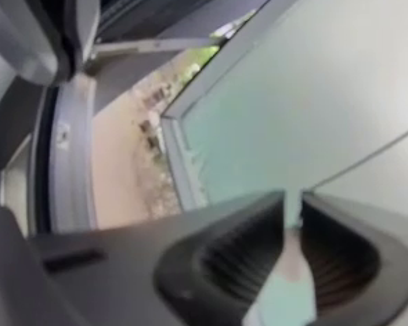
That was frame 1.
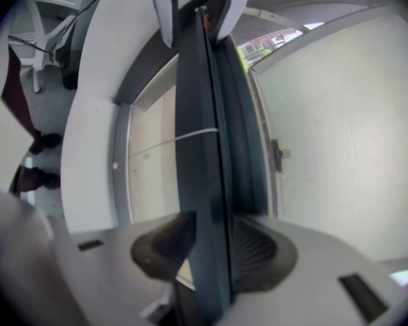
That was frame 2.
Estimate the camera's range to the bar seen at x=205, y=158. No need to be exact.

12 cm

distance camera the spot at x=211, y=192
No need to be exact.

12 cm

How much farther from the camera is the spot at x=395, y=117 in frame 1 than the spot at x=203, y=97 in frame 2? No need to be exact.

9 cm

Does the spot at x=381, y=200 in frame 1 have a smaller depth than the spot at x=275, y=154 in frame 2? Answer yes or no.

yes

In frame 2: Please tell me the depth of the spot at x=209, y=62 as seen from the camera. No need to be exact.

12 cm

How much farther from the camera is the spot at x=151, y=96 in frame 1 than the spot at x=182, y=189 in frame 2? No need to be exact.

210 cm

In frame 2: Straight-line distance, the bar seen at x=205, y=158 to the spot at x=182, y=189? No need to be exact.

6 cm

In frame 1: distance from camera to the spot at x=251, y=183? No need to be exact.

43 cm

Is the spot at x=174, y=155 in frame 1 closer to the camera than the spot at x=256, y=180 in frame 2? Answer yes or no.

no

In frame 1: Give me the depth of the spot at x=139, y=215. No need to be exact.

166 cm

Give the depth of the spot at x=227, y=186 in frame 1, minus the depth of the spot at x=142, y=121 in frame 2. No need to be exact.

-21 cm

